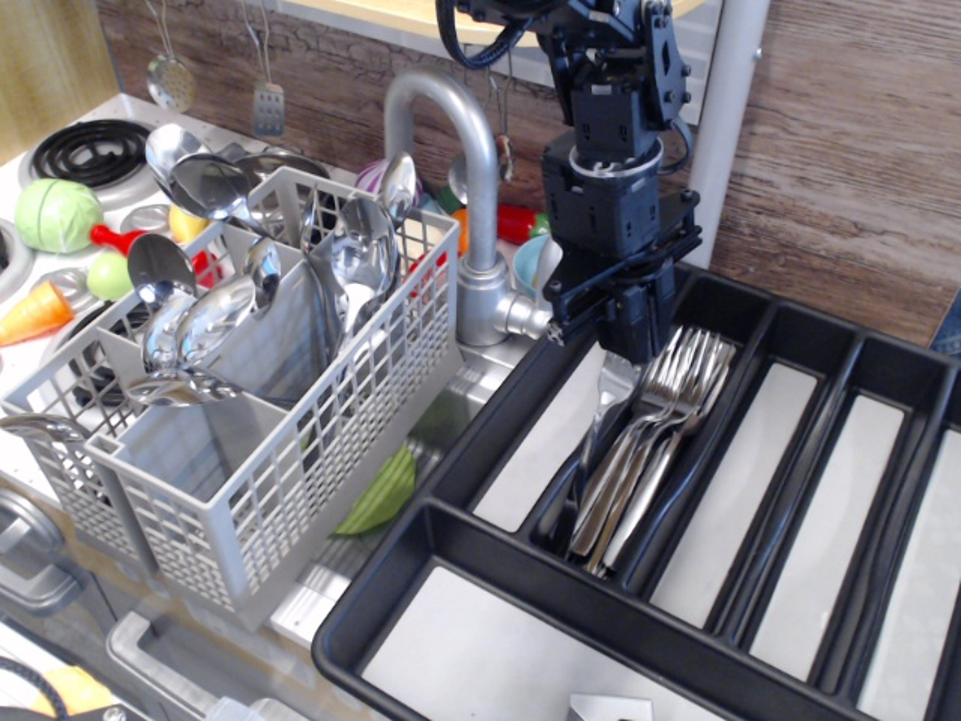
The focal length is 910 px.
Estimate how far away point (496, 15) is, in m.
0.329
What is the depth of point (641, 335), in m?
0.439
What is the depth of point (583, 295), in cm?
42.6
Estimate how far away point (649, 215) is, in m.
0.410
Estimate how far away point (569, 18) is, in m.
0.322
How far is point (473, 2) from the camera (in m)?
0.316
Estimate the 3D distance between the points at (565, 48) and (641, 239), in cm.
9.1
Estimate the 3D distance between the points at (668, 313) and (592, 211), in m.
0.073
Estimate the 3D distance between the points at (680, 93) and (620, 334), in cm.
11.1
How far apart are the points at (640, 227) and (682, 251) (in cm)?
5.1
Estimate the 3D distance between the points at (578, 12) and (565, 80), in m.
0.068
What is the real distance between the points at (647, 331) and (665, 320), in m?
0.012
